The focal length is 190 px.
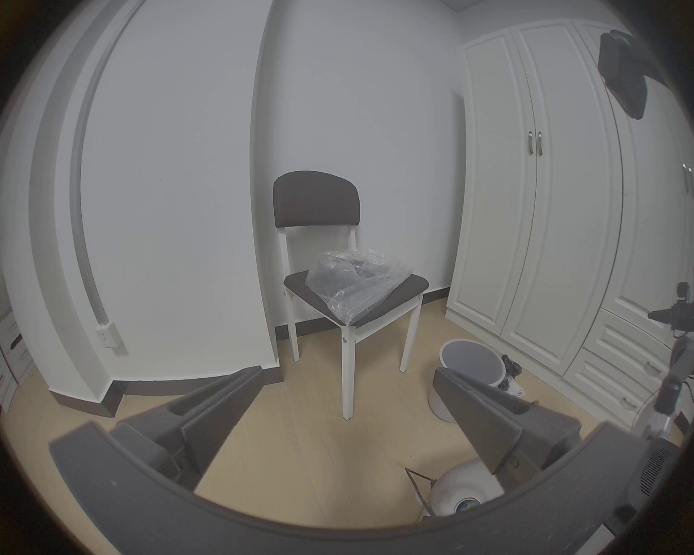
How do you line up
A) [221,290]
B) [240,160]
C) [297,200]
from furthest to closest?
[297,200]
[221,290]
[240,160]

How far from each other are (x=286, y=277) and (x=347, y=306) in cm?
34.4

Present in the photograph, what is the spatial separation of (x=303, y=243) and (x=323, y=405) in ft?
2.256

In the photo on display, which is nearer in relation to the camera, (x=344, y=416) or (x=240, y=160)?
(x=240, y=160)

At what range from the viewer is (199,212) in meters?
0.413

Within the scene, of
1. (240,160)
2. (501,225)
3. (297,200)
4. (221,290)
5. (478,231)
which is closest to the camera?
(240,160)

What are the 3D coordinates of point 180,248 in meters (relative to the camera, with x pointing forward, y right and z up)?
(0.418, -0.474, 0.085)

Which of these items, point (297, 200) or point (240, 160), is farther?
point (297, 200)

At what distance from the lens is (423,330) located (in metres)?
1.054

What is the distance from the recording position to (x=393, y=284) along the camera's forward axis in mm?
486

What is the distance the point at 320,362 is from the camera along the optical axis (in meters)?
0.821

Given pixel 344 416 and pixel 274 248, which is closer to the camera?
pixel 344 416

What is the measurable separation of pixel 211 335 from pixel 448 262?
151.9cm

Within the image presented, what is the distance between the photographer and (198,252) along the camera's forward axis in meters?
0.444

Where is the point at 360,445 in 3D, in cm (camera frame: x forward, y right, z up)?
(46.6, 4.1, -52.8)

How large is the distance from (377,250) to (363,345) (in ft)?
1.708

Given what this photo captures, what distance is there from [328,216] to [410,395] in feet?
2.533

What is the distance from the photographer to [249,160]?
439 millimetres

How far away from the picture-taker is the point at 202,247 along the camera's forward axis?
446mm

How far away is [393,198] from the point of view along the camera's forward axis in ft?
3.174

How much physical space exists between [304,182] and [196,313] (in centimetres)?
56.9

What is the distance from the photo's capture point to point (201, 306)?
49.1cm

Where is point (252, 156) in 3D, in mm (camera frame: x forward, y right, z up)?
(543, -335, 429)
